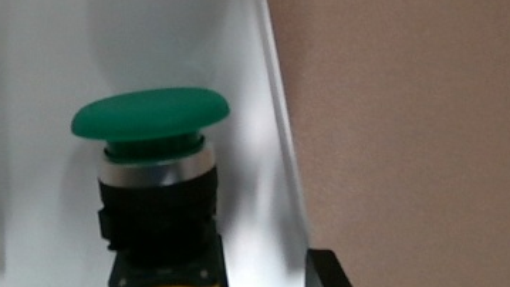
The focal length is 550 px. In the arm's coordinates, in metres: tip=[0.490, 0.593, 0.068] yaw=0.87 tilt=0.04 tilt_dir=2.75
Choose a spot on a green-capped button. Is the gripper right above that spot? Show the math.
Green-capped button: at (142, 125)
Where the gripper would land: (156, 264)
Offset right in the picture ~ 0.000 m
Offset up in the picture ~ 0.047 m
Picture right, in the arm's axes = (cos(yaw), sin(yaw)) = (cos(0.87), sin(0.87)) = (0.645, 0.764)
Picture up, in the arm's axes = (-sin(yaw), cos(yaw)) = (-0.764, 0.645)
Move = offset right * picture right + offset up * picture up = 0.000 * (0.645, 0.764) + 0.047 * (-0.764, 0.645) = (-0.036, 0.030) m
New position = tip + move = (0.490, 0.593) + (-0.036, 0.030) = (0.454, 0.623) m
Distance to move = sqrt((-0.036)**2 + 0.030**2) = 0.047 m
Lined up (within 0.02 m)? 0.047 >= 0.02, so no
